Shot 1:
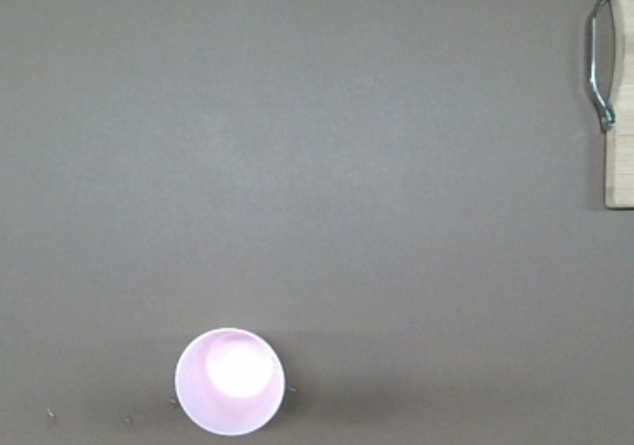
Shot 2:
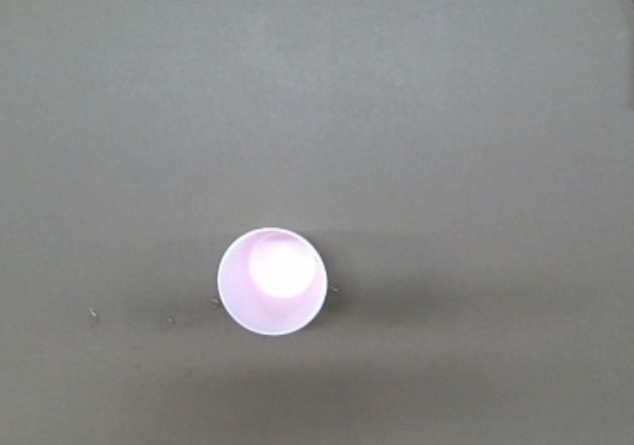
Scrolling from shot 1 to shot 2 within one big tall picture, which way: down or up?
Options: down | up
down
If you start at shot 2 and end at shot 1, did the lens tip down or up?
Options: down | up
up
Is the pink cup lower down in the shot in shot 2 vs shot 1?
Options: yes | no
no
